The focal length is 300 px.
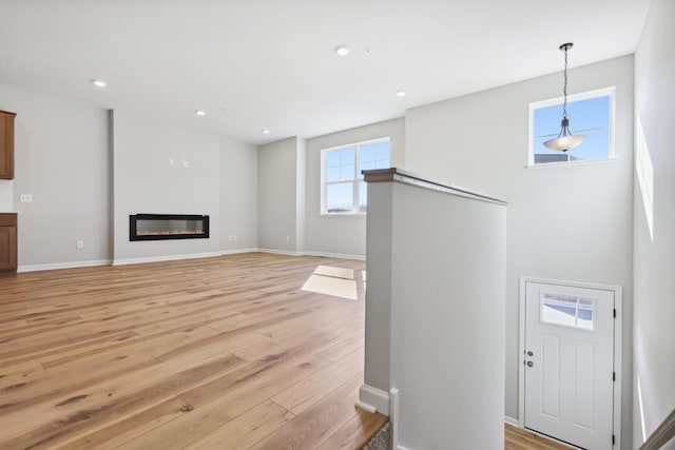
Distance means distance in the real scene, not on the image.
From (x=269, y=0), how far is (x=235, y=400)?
2.99 meters

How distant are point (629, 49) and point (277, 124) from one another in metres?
5.25

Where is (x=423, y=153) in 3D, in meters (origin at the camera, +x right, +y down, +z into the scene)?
(1.41, -1.18, 4.99)

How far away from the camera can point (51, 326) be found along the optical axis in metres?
2.10

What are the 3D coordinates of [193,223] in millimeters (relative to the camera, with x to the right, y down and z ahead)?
(-3044, -22, 6430)

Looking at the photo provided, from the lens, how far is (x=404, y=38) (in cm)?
316

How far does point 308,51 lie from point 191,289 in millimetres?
2938

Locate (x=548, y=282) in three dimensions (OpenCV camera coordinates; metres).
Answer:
(2.69, 0.74, 3.87)

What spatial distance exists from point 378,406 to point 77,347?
1.73 metres

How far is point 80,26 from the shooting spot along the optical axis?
299 cm

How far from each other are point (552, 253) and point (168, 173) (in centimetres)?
654

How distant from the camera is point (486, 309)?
2635 millimetres

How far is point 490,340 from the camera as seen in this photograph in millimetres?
2725

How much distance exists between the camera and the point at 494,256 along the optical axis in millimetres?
2941

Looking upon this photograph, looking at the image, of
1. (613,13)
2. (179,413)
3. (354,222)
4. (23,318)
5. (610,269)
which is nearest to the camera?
(179,413)

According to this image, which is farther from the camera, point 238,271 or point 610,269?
point 238,271

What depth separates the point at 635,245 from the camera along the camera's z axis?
10.7ft

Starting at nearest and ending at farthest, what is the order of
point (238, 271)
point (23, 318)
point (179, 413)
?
point (179, 413)
point (23, 318)
point (238, 271)

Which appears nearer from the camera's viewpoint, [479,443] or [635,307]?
[479,443]

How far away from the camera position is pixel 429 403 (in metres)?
1.62

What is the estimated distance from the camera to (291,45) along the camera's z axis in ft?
10.9

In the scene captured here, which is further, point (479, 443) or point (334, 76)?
point (334, 76)

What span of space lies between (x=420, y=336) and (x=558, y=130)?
390 cm
